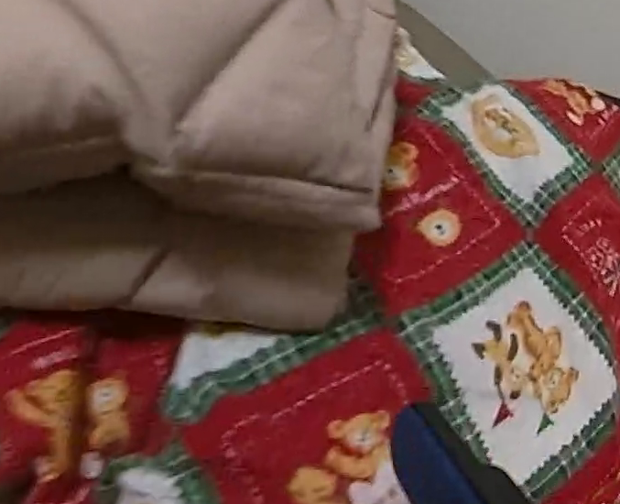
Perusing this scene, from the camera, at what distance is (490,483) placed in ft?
0.30

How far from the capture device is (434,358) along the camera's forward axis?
0.655 ft

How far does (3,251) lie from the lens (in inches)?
6.37

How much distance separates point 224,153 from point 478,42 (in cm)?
127.9

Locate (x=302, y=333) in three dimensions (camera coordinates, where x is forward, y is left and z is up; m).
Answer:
(0.199, 0.002, -0.029)

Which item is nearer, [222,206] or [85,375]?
[222,206]

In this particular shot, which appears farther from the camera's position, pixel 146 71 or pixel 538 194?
pixel 538 194

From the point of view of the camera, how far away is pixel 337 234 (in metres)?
0.19

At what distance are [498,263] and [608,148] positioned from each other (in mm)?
137

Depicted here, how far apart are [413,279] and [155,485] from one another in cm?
12.2

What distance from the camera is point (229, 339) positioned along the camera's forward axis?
0.20m

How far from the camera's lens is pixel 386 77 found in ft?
0.66

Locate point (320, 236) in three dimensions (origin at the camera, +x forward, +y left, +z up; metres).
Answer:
(0.187, -0.004, 0.005)

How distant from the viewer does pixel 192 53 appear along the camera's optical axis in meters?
0.13

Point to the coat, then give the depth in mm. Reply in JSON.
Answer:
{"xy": [101, 62], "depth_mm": 121}

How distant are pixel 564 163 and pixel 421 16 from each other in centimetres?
122.2

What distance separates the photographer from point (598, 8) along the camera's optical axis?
90.9 centimetres

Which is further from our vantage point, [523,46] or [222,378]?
[523,46]
